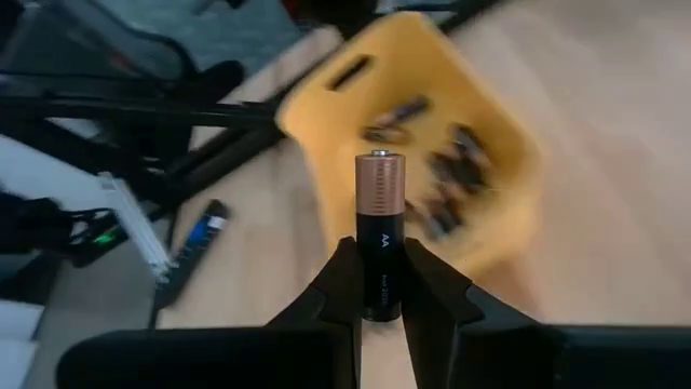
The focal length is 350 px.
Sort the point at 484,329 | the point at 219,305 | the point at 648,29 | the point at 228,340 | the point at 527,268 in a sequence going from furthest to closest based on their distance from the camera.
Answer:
the point at 219,305
the point at 648,29
the point at 527,268
the point at 484,329
the point at 228,340

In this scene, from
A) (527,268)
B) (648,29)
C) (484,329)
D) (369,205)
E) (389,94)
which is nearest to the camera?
(484,329)

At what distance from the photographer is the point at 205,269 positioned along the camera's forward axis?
1.346 feet

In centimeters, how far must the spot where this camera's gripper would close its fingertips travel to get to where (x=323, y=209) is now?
16.5

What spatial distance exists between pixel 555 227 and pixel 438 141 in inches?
4.51

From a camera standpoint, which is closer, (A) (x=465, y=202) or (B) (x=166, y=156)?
(A) (x=465, y=202)

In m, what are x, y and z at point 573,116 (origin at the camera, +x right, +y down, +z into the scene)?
(0.154, -0.055, 0.242)

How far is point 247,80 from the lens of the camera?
579mm

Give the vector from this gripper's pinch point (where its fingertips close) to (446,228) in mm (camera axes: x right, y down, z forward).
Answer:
(57, 6, 145)

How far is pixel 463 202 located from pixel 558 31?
163 millimetres

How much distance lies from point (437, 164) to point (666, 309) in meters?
0.16

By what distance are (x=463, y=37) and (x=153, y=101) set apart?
33.0 cm

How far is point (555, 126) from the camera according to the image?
24.6 centimetres

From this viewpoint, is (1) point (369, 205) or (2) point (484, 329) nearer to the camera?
(2) point (484, 329)

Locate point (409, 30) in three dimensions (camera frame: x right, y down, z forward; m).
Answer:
(0.046, -0.132, 0.283)

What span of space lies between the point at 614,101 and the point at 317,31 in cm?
40.0

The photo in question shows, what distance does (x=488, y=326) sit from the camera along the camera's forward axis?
2.28 inches

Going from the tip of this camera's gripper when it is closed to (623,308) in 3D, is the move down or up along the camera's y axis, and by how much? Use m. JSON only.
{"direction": "down", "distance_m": 0.041}

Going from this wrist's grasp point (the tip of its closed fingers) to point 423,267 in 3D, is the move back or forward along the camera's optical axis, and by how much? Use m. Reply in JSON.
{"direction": "back", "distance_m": 0.024}

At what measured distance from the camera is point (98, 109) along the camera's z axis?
364mm

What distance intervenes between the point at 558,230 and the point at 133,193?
49.2cm

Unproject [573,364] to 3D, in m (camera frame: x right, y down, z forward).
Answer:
(0.022, 0.017, 0.035)

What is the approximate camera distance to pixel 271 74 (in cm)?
53.7

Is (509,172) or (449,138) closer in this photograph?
(509,172)

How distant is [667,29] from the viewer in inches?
9.15

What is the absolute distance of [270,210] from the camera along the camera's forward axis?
0.39m

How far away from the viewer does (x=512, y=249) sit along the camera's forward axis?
22.5 centimetres
